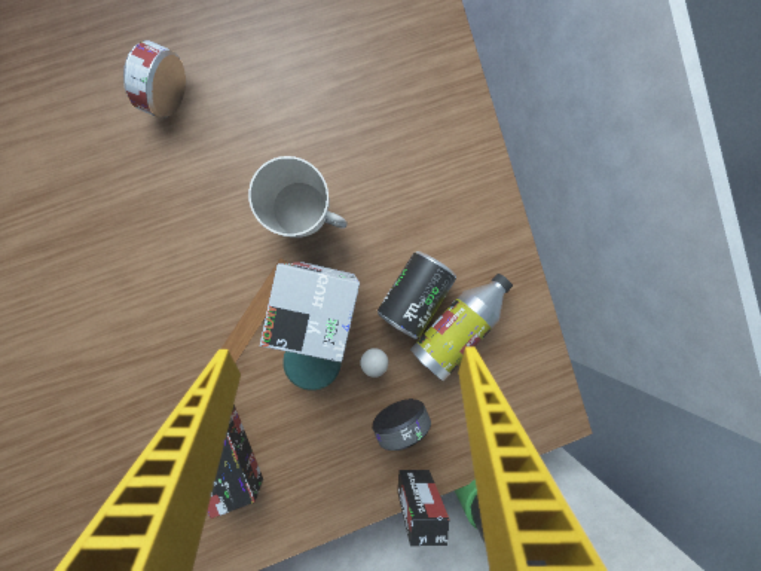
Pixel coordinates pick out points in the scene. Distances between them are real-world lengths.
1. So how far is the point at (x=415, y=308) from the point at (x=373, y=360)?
10.3 centimeters
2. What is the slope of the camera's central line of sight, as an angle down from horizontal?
83°
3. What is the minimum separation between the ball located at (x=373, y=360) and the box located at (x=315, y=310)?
5.3 centimeters
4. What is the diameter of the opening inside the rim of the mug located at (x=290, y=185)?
8.9 centimeters
